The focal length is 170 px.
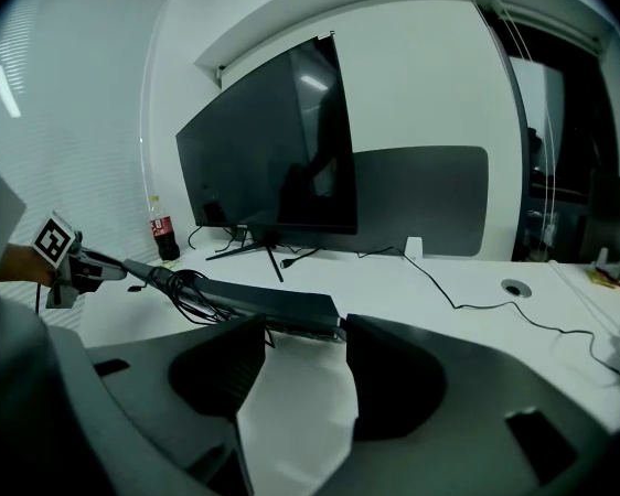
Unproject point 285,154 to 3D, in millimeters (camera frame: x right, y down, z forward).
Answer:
(-47, -181, 294)

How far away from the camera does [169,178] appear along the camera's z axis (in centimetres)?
59.3

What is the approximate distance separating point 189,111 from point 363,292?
3.675 feet

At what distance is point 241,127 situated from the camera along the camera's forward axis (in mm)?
309

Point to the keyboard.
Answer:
(267, 302)

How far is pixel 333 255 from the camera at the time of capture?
46.1cm

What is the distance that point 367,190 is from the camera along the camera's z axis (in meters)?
0.364

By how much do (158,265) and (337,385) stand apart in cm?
67.4

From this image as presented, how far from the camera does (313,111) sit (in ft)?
0.764

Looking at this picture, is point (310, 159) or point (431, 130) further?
point (431, 130)

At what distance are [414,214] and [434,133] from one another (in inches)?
11.37

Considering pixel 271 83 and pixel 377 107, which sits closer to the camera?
pixel 271 83

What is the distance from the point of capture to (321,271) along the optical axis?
38.6cm

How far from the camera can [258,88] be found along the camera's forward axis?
0.249 metres

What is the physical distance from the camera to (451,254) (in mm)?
327

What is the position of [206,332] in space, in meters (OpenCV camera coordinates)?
(-0.045, 0.038, 0.063)

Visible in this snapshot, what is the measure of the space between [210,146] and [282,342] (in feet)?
1.678

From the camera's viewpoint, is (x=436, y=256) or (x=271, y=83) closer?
(x=271, y=83)
